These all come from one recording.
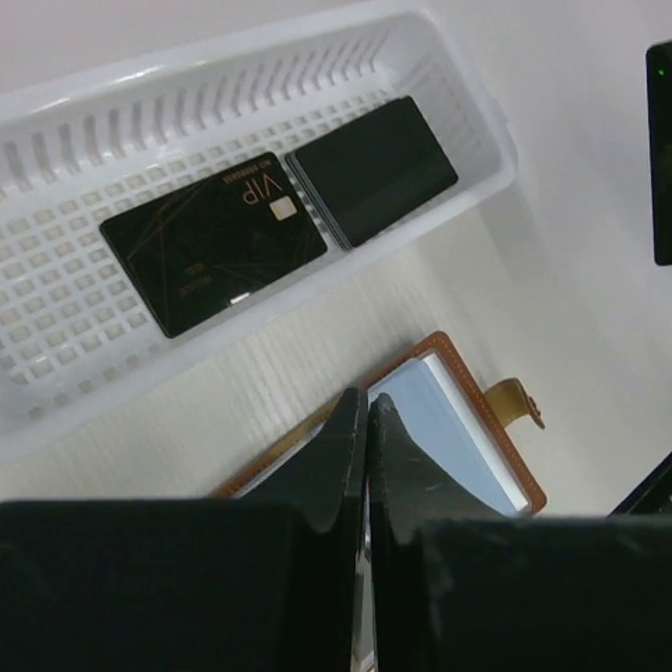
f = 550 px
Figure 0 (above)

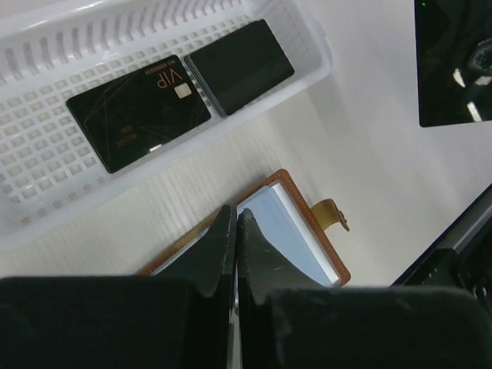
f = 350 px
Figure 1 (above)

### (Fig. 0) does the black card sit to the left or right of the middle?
left

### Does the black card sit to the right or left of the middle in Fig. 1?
left

